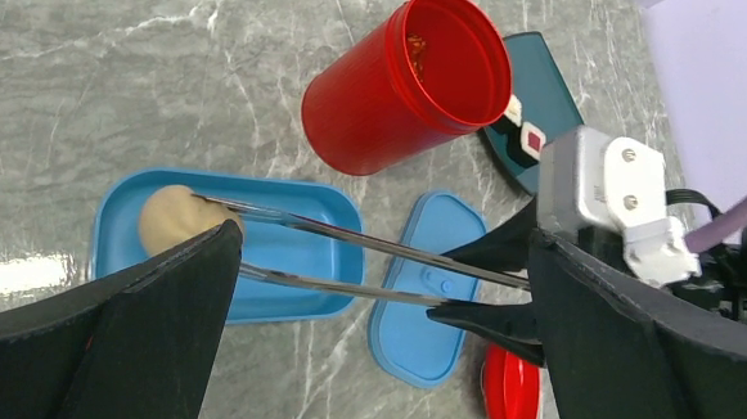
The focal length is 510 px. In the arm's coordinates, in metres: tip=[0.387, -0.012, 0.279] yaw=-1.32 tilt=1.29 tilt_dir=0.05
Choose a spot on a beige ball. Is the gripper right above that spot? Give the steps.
Beige ball: at (170, 220)
Where the gripper would land: (177, 302)
Error right in the picture ≈ -0.024 m
Error up in the picture ≈ 0.044 m
Picture right, in the arm's axes = (cos(yaw), sin(yaw)) = (cos(-1.32), sin(-1.32)) = (0.248, -0.969)
Picture up, in the arm's axes = (-sin(yaw), cos(yaw)) = (0.969, 0.248)
Move = error right * picture right + error up * picture up = -0.024 * (0.248, -0.969) + 0.044 * (0.969, 0.248) = (0.037, 0.034) m
New position = tip + move = (0.387, -0.012) + (0.037, 0.034) = (0.424, 0.022) m
Length of the move = sqrt(0.037^2 + 0.034^2) = 0.050 m
Lined up (within 0.02 m)? 0.050 >= 0.02, so no
